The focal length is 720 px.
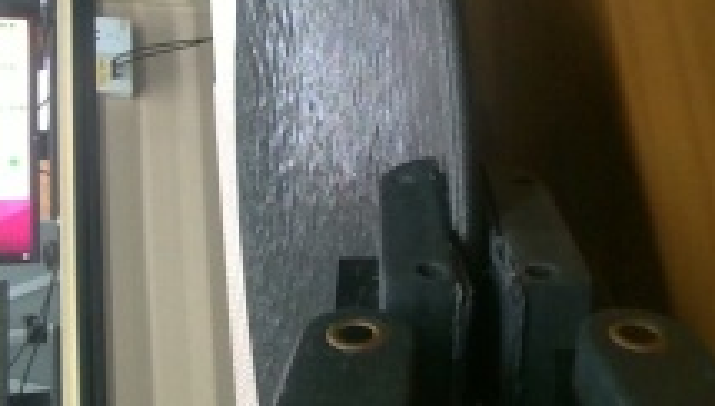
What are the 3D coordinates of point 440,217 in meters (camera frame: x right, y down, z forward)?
(0.011, 0.002, 0.092)

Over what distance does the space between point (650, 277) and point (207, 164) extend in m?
1.51

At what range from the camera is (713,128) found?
117 mm

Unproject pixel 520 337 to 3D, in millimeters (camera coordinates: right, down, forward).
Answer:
(17, 14, 77)

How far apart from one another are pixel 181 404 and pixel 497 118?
55.34 inches

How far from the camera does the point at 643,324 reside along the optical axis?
0.238ft

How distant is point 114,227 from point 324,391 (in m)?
1.51

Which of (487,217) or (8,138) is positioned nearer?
(487,217)

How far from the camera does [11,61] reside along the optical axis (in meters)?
1.78

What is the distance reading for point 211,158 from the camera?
1.60 m

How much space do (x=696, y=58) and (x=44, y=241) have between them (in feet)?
5.95

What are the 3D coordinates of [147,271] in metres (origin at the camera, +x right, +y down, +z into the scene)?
(-0.426, 0.138, 1.499)

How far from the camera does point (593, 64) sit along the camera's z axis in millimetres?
144

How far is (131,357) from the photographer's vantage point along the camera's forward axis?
1449mm

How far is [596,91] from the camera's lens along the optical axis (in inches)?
5.65

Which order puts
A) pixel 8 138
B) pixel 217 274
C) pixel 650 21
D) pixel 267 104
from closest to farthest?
1. pixel 650 21
2. pixel 267 104
3. pixel 217 274
4. pixel 8 138

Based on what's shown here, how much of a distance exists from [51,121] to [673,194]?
1838mm

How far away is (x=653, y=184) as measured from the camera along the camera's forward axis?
130 millimetres

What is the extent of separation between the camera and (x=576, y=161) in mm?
150

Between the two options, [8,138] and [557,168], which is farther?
[8,138]

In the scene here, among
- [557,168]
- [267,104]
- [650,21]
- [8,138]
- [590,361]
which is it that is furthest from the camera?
[8,138]

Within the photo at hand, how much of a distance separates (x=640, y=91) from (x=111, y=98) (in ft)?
5.03
